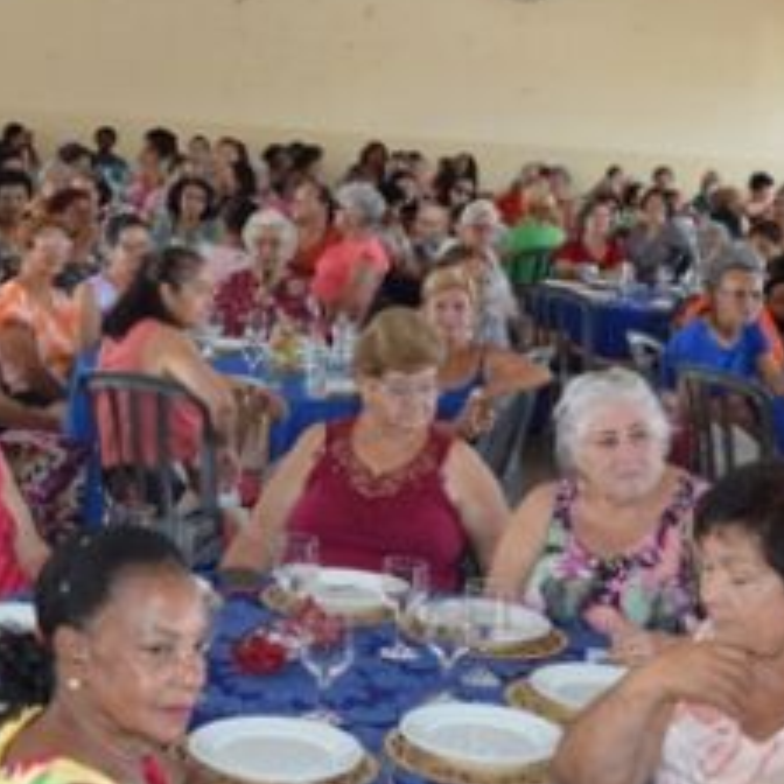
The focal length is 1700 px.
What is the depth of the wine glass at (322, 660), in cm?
267.2
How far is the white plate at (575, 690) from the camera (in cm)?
275.4
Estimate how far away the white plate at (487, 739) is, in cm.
251.4
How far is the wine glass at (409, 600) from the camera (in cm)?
296.1
